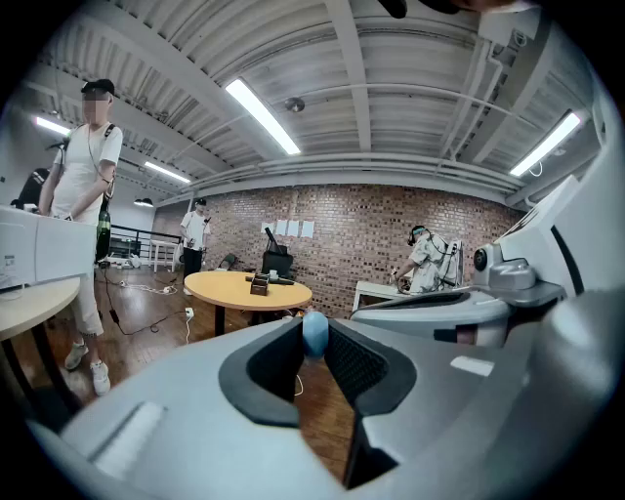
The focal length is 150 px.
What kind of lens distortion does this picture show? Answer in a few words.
Strong fisheye distortion

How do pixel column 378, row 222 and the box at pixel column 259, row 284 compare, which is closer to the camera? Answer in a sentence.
Of the box at pixel column 259, row 284 and pixel column 378, row 222, the one nearer the lens is the box at pixel column 259, row 284.

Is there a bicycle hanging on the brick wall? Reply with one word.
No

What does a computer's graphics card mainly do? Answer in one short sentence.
It processes and renders images for display on a screen.

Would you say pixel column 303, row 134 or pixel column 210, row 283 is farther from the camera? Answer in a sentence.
Looking at pixel column 303, row 134 and pixel column 210, row 283, the one further back is pixel column 303, row 134.

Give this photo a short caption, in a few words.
Robot gripper in a brick-walled workspace

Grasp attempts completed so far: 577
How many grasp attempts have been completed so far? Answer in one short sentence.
So far, 577 grasp attempts have been completed.

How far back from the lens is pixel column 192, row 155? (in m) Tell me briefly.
The scene depth at pixel column 192, row 155 is 2.31 m.

